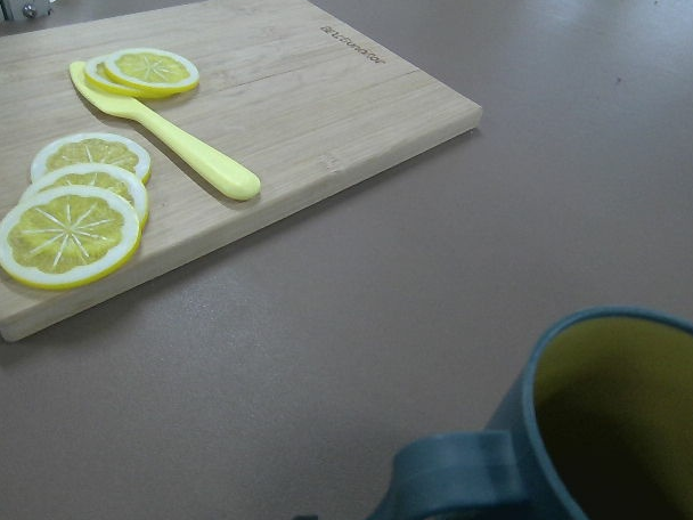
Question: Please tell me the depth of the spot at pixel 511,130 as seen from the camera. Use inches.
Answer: around 15.9 inches

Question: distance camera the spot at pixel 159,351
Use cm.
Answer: around 23.0 centimeters

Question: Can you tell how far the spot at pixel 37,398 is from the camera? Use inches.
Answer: around 8.2 inches

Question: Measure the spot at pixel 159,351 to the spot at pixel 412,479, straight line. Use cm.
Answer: around 14.6 centimeters

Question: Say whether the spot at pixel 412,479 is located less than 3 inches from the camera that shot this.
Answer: no

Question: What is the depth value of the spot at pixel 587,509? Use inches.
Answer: around 7.2 inches

